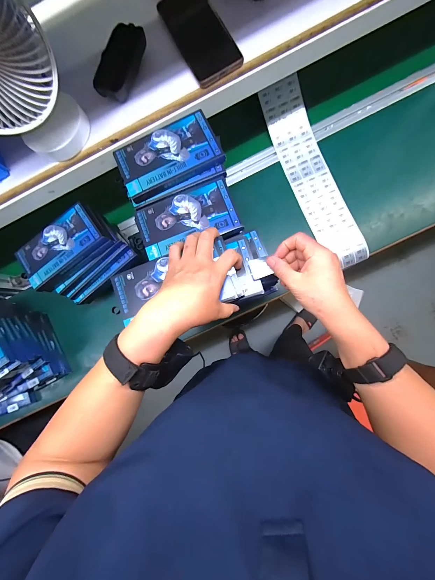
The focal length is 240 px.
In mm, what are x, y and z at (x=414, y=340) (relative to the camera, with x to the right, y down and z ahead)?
(987, 253, 1193)

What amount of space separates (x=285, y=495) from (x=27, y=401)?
672mm

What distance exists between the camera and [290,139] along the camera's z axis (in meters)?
0.57

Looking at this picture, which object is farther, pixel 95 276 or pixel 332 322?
pixel 95 276

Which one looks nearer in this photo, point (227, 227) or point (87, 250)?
point (227, 227)

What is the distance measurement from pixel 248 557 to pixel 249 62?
55.5 centimetres

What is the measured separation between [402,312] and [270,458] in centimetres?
133.5

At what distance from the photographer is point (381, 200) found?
56.8 centimetres

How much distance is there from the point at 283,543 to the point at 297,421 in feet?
0.26

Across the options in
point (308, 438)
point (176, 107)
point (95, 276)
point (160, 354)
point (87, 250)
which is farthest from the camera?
point (95, 276)

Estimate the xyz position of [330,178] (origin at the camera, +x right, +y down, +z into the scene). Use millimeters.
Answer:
(265, -259, 558)

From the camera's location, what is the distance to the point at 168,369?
309 mm

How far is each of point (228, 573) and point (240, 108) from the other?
0.72m

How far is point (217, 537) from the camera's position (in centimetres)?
15.5

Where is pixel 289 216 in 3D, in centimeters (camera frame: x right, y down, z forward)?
(17.0, -17.5, 56.4)

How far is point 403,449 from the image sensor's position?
249mm

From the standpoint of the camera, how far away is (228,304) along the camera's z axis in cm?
33.2

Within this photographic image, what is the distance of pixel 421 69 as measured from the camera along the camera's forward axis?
0.55 m

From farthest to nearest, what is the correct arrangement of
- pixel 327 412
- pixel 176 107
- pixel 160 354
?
1. pixel 176 107
2. pixel 160 354
3. pixel 327 412

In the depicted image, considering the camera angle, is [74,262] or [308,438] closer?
[308,438]

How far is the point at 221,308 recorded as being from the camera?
0.31 metres

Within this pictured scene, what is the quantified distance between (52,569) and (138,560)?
4.9cm

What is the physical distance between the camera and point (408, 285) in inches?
46.42
